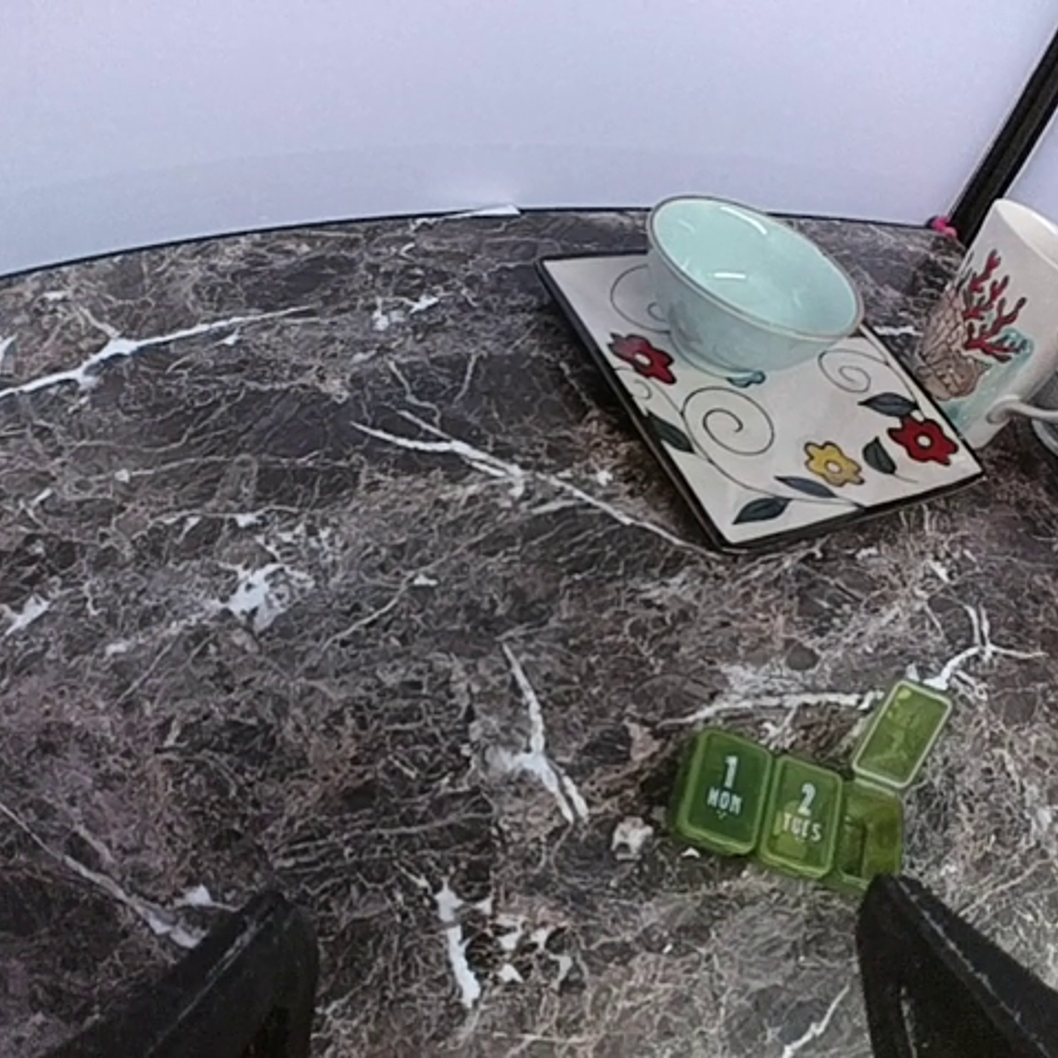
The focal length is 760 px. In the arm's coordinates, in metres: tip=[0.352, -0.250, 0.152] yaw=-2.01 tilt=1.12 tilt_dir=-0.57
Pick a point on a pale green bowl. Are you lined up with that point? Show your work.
Pale green bowl: at (726, 243)
Spot straight below the gripper: (468, 998)
Error right in the image ≈ 0.105 m
Error up in the image ≈ 0.355 m
Image right, in the arm's axes = (cos(yaw), sin(yaw)) = (cos(-2.01), sin(-2.01)) = (-0.425, -0.905)
Image up, in the arm's axes = (-sin(yaw), cos(yaw)) = (0.905, -0.425)
Move = error right × image right + error up × image up = 0.105 × (-0.425, -0.905) + 0.355 × (0.905, -0.425) = (0.277, -0.246) m
New position = tip + move = (0.352, -0.250) + (0.277, -0.246) = (0.629, -0.496) m
Length of the move = √(0.277² + (-0.246)²) = 0.370 m
Lined up (within 0.02 m)? 0.370 ≥ 0.02, so no
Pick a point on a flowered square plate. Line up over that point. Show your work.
Flowered square plate: at (827, 441)
Spot straight below the gripper: (468, 998)
Error right in the image ≈ 0.169 m
Error up in the image ≈ 0.264 m
Image right, in the arm's axes = (cos(yaw), sin(yaw)) = (cos(-2.01), sin(-2.01)) = (-0.425, -0.905)
Image up, in the arm's axes = (-sin(yaw), cos(yaw)) = (0.905, -0.425)
Move = error right × image right + error up × image up = 0.169 × (-0.425, -0.905) + 0.264 × (0.905, -0.425) = (0.167, -0.265) m
New position = tip + move = (0.352, -0.250) + (0.167, -0.265) = (0.519, -0.515) m
Length of the move = √(0.167² + (-0.265)²) = 0.313 m
Lined up before moving (within 0.02 m)? 0.313 ≥ 0.02, so no
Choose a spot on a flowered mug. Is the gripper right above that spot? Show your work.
Flowered mug: at (1028, 292)
Spot straight below the gripper: (468, 998)
Error right in the image ≈ 0.256 m
Error up in the image ≈ 0.300 m
Image right, in the arm's axes = (cos(yaw), sin(yaw)) = (cos(-2.01), sin(-2.01)) = (-0.425, -0.905)
Image up, in the arm's axes = (-sin(yaw), cos(yaw)) = (0.905, -0.425)
Move = error right × image right + error up × image up = 0.256 × (-0.425, -0.905) + 0.300 × (0.905, -0.425) = (0.163, -0.359) m
New position = tip + move = (0.352, -0.250) + (0.163, -0.359) = (0.515, -0.609) m
Length of the move = √(0.163² + (-0.359)²) = 0.394 m
Lined up (within 0.02 m)? 0.394 ≥ 0.02, so no
